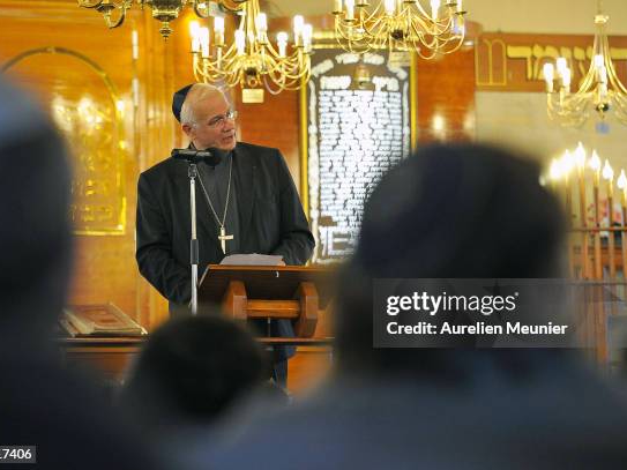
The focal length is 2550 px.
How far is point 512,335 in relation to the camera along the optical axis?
2.49 metres

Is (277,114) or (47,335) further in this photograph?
(277,114)

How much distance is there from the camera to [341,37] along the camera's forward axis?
20.9 metres

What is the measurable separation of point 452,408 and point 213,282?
5.56 m

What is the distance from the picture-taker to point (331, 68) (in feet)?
68.8

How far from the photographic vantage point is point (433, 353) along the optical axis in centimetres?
240

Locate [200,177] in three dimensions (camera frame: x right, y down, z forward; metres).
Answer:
(-0.40, -0.21, 9.10)

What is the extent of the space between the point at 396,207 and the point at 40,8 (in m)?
17.3

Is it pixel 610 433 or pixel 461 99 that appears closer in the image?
pixel 610 433

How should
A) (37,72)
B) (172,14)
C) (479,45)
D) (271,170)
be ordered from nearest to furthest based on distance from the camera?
(271,170)
(172,14)
(37,72)
(479,45)

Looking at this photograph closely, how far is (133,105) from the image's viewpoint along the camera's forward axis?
1950 centimetres

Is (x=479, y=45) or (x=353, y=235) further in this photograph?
(x=479, y=45)

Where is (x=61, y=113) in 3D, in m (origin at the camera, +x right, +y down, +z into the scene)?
(-1.89, -0.91, 19.16)

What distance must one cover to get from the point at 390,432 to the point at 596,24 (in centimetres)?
2080

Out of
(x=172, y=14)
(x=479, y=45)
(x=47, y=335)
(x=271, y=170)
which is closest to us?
(x=47, y=335)

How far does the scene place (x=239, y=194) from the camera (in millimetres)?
8927

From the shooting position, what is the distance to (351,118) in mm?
20855

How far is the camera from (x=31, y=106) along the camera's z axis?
6.74 feet

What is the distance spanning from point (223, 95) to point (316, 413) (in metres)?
6.90

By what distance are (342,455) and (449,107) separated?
19.9 metres

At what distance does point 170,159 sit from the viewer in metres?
9.02

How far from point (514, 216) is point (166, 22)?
37.2ft

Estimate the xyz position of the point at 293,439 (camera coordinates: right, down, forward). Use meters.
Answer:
(-0.02, 0.18, 2.28)
